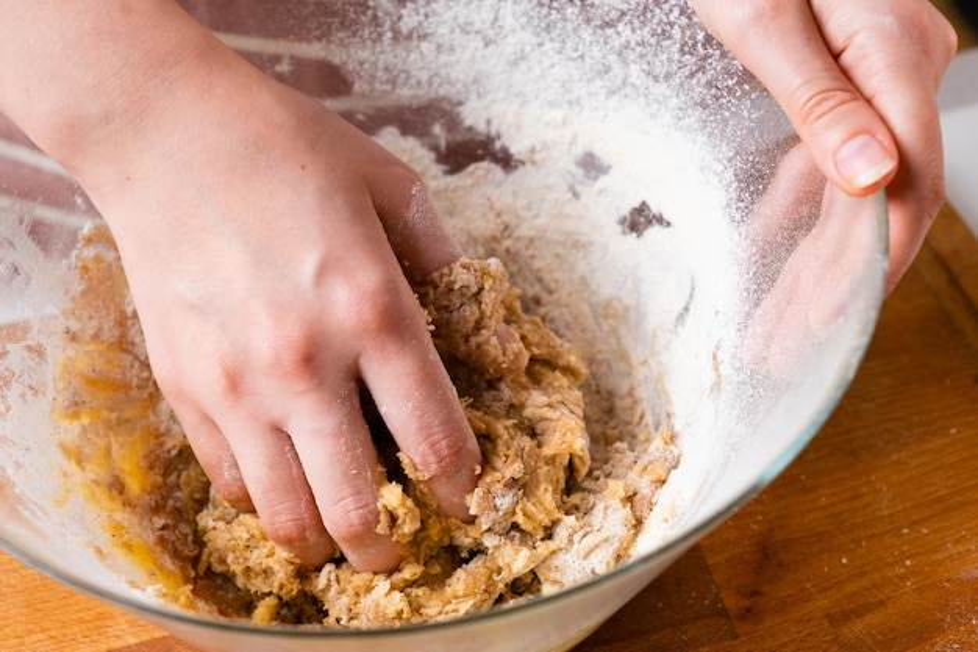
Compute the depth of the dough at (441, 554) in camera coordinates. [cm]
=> roughly 45.5 centimetres
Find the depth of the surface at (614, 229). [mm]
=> roughly 518 millimetres
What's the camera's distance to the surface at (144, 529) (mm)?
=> roughly 453 millimetres
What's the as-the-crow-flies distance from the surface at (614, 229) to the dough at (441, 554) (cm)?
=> roughly 12.5 centimetres
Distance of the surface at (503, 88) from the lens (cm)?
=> roughly 53.3 centimetres
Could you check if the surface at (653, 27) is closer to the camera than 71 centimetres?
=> yes
